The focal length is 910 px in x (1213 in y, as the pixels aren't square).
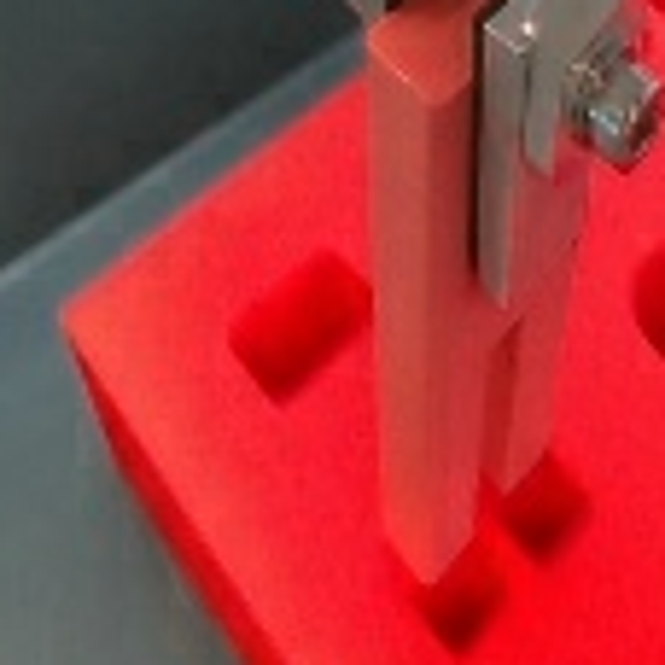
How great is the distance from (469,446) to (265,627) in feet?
0.183

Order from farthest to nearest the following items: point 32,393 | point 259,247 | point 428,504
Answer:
1. point 32,393
2. point 259,247
3. point 428,504

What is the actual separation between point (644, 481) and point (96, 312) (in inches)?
5.60

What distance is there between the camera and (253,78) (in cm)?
36.1

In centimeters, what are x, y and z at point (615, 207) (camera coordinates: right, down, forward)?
(7.7, -2.6, 24.3)

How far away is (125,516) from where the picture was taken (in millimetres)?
273

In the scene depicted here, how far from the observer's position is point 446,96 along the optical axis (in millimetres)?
120

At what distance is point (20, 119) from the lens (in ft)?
1.050

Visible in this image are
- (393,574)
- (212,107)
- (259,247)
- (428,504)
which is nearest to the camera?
(428,504)

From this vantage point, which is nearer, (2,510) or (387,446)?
(387,446)

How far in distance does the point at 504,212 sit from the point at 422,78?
0.020 meters

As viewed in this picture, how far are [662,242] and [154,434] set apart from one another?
135 millimetres

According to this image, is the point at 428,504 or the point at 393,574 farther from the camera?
the point at 393,574

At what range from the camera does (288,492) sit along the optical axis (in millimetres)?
210

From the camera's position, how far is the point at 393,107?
0.416ft

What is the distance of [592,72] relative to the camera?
0.355ft

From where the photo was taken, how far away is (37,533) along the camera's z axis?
27.3 cm

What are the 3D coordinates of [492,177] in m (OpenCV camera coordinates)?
(0.023, -0.016, 0.128)

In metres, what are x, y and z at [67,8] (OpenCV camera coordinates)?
(-0.088, -0.081, 0.317)

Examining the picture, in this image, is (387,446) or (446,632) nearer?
(387,446)

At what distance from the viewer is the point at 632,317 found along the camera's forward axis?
224mm

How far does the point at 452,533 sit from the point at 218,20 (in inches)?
8.38

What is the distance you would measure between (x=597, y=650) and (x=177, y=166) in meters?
0.223
